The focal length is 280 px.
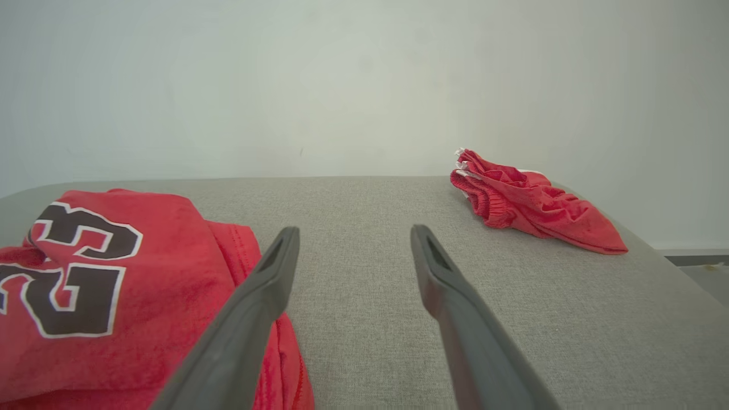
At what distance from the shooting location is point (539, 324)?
0.717 feet

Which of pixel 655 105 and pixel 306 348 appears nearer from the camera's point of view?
pixel 306 348

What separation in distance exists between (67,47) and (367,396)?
85.7 centimetres

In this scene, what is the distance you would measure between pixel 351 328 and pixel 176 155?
649 millimetres

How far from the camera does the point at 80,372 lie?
0.157 meters

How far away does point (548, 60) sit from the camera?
530 mm

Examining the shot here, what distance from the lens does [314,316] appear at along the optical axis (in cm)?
22.4

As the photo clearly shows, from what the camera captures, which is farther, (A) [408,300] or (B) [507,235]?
(B) [507,235]

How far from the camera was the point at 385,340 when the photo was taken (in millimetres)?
208

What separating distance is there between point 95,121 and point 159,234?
2.164ft

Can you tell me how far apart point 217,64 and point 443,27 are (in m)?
0.448

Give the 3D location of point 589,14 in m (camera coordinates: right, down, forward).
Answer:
(0.422, -0.393, 0.491)

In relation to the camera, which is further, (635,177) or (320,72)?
(635,177)

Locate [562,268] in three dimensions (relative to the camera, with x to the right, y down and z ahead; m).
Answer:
(0.198, 0.042, 0.270)

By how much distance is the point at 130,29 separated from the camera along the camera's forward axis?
1.734 ft

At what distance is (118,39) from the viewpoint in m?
0.536

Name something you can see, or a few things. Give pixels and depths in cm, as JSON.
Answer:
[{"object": "garment", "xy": [102, 285], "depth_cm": 15.7}]

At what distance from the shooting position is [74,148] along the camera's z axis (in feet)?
2.111
